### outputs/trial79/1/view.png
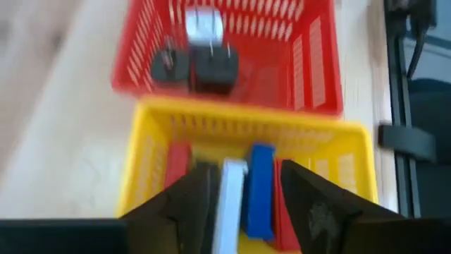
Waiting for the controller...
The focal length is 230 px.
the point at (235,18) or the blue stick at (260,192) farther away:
the point at (235,18)
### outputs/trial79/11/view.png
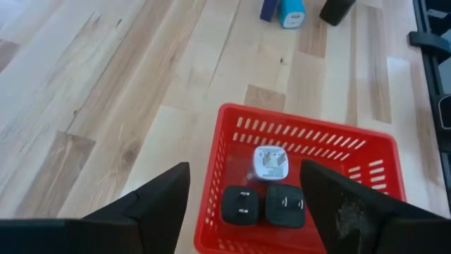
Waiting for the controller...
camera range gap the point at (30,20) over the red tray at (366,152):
0.071 metres
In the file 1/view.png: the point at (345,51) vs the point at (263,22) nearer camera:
the point at (263,22)
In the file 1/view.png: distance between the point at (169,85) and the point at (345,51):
0.194 metres
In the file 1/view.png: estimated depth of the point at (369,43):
0.253 metres
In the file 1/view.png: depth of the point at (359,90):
0.232 metres
